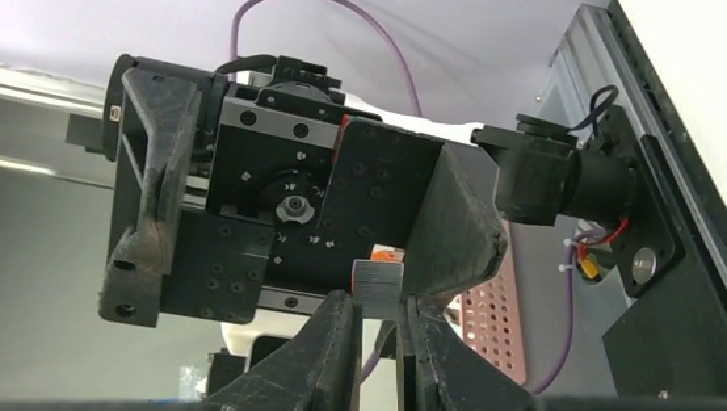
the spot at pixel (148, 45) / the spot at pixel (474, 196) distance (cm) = 71.2
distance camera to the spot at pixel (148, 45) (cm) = 77.8
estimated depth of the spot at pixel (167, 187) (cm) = 13.8
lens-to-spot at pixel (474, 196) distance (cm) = 17.7
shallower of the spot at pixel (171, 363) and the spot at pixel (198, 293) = spot at pixel (198, 293)
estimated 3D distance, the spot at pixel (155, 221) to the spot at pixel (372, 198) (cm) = 10.3
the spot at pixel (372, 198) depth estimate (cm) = 23.1
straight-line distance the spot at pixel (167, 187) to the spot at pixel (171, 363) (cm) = 322.4
